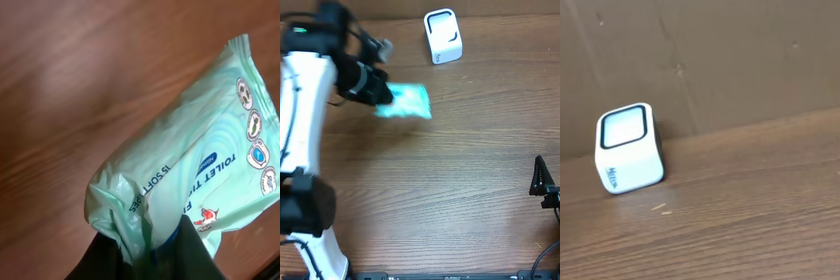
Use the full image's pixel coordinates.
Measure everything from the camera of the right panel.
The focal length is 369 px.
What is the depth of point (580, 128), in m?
0.69
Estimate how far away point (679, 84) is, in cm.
62.6
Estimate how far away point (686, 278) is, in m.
0.35
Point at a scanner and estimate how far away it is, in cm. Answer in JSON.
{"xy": [627, 148], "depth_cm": 51.8}
